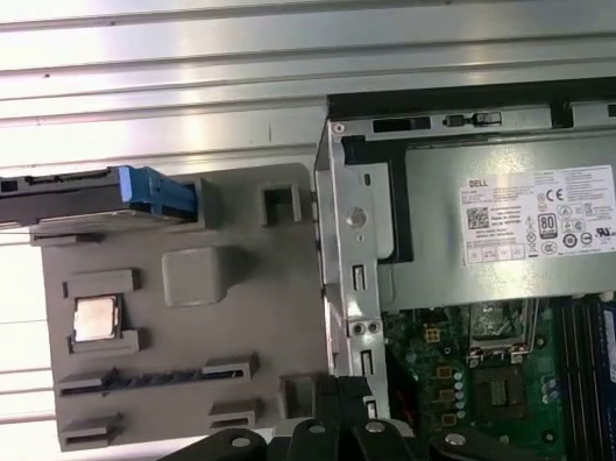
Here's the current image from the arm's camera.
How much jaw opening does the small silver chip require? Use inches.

That'd be about 1.4 in.

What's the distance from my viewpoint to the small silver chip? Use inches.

Its depth is about 14.0 in.

